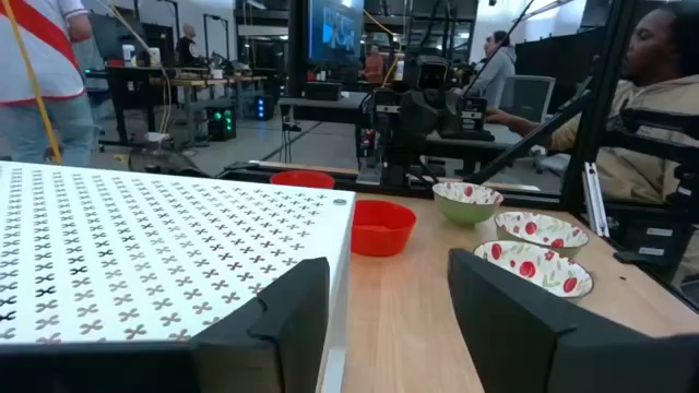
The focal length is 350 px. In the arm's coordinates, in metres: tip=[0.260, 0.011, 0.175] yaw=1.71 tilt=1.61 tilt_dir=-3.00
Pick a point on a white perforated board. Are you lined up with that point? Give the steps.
White perforated board: pixel (164, 251)
Spot straight below the gripper: (374, 364)
Offset right in the image: about -0.103 m
Offset up in the image: about 0.063 m
Image right, in the arm's axes = (cos(yaw), sin(yaw)) = (cos(1.71), sin(1.71)) = (-0.139, 0.990)
Image up, in the arm's axes = (-sin(yaw), cos(yaw)) = (-0.990, -0.139)
Move = offset right * image right + offset up * image up = -0.103 * (-0.139, 0.990) + 0.063 * (-0.990, -0.139) = (-0.048, -0.111) m
New position = tip + move = (0.260, 0.011) + (-0.048, -0.111) = (0.212, -0.100) m
Distance to move = sqrt((-0.048)^2 + (-0.111)^2) = 0.121 m
Lined up (within 0.02 m)? 0.121 >= 0.02, so no
